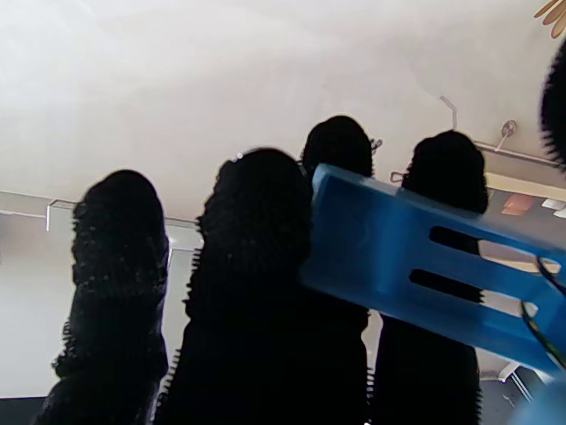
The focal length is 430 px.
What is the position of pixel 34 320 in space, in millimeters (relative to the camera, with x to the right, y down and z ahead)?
(-452, 197, 804)

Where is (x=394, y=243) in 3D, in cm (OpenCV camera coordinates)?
(2.5, 0.7, 9.6)

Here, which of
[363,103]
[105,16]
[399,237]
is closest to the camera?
[399,237]

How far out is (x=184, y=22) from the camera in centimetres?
56.5

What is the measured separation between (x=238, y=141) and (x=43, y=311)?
1.581 ft

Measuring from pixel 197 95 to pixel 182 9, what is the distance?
115 mm

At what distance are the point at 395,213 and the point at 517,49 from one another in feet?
2.346

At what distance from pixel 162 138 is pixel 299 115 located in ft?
0.684

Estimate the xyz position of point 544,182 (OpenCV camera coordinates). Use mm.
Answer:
(506, -58, 796)

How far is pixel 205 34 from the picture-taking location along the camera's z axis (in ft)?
1.896

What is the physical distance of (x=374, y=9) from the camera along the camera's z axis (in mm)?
592

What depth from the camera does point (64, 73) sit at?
1.900 ft

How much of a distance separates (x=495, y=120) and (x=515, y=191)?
14.4cm

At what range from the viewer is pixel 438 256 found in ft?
0.312

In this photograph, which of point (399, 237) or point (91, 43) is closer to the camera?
point (399, 237)

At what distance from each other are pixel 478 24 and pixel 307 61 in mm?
267

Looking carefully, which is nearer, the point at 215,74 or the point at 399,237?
the point at 399,237

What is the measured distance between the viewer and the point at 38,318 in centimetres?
80.3

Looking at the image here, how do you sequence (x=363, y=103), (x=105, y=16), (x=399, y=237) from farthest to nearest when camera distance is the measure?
1. (x=363, y=103)
2. (x=105, y=16)
3. (x=399, y=237)

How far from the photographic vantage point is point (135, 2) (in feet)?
1.782

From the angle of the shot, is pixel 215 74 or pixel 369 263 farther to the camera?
pixel 215 74

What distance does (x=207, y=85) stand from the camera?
24.26 inches

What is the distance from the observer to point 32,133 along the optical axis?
61.7 centimetres
